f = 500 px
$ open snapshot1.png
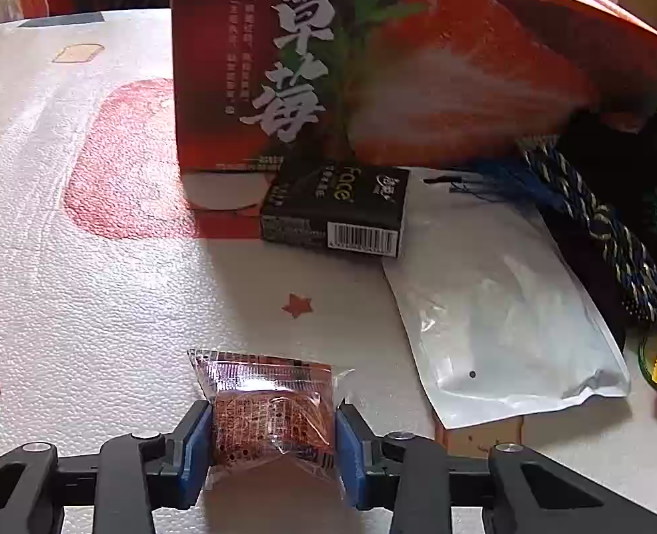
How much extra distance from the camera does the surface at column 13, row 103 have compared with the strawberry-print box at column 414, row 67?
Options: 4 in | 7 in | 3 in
3 in
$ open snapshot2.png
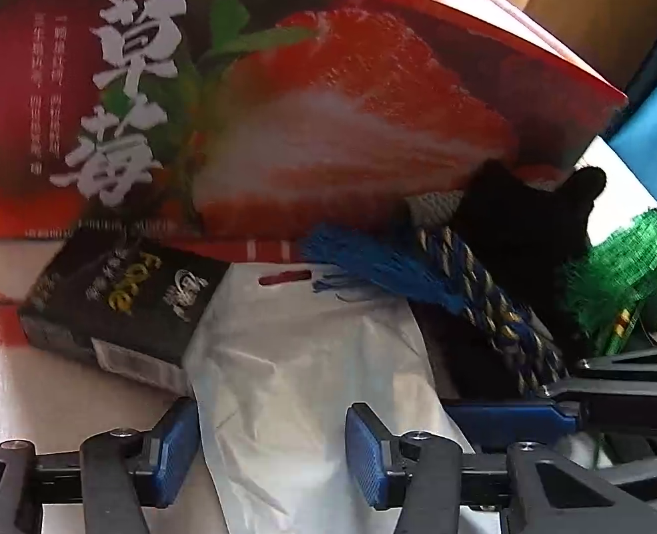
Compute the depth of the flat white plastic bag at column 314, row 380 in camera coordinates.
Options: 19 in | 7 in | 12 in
7 in
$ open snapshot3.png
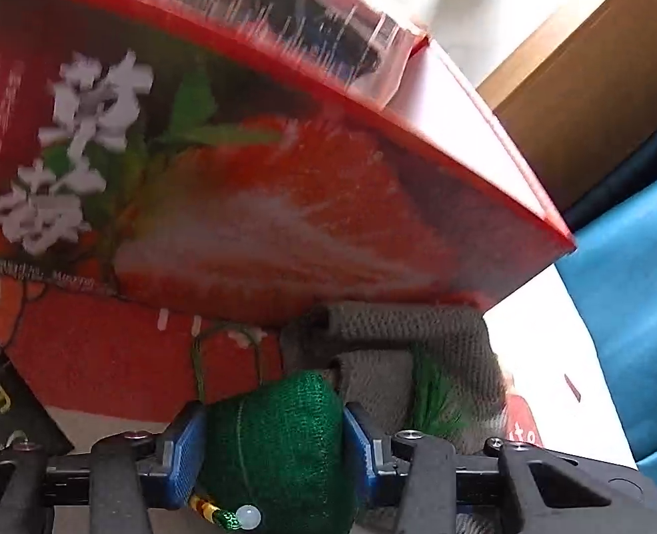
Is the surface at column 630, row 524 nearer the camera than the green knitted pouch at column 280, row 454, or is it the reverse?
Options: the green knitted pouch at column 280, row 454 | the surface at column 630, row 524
the surface at column 630, row 524
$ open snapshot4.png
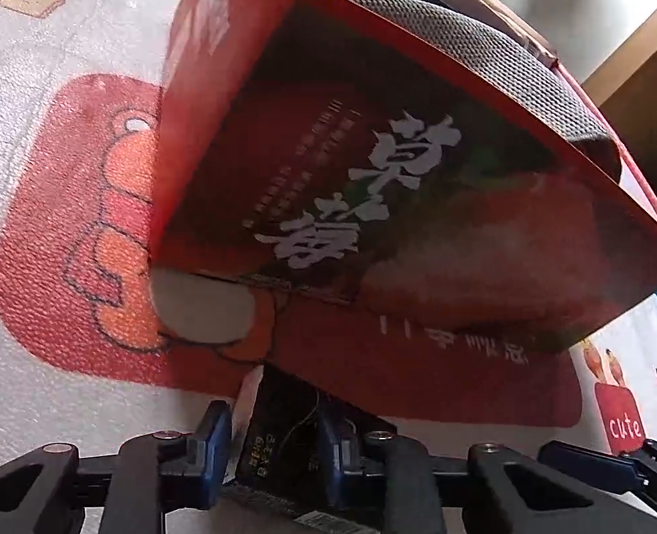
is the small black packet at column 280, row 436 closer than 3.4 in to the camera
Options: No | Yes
No
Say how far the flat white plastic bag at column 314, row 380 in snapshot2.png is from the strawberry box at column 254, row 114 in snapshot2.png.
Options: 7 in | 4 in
4 in
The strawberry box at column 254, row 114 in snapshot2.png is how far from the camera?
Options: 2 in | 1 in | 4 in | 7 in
7 in
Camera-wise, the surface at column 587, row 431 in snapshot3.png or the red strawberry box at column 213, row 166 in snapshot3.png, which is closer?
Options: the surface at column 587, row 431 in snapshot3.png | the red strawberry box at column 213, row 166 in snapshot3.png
the red strawberry box at column 213, row 166 in snapshot3.png
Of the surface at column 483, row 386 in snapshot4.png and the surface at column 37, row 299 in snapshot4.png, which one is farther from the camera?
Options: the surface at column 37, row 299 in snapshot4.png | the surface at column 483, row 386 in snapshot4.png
the surface at column 483, row 386 in snapshot4.png
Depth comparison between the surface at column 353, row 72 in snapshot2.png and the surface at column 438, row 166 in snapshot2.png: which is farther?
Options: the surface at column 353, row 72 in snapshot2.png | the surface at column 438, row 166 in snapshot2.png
the surface at column 438, row 166 in snapshot2.png
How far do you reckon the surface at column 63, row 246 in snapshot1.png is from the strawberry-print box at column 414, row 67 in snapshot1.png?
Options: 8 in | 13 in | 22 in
8 in
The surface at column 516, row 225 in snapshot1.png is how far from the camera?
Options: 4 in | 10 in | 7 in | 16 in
10 in
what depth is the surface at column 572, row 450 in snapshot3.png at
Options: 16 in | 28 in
16 in
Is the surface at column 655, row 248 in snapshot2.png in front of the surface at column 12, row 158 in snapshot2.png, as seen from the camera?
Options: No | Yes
No
